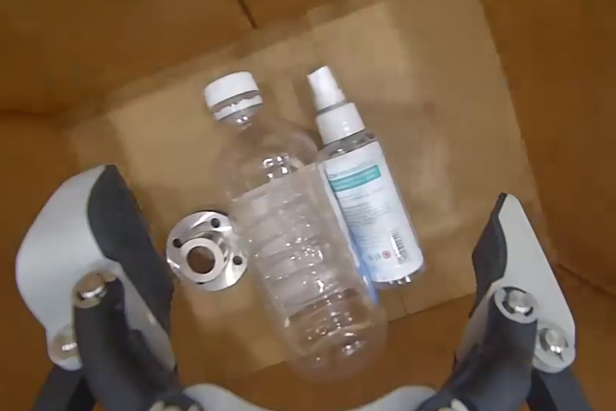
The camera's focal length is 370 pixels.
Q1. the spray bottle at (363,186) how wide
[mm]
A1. 33 mm

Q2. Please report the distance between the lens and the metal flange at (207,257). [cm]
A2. 23.5 cm

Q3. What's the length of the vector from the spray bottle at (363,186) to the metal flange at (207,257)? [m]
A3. 0.113 m

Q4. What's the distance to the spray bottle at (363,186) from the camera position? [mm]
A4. 195 mm

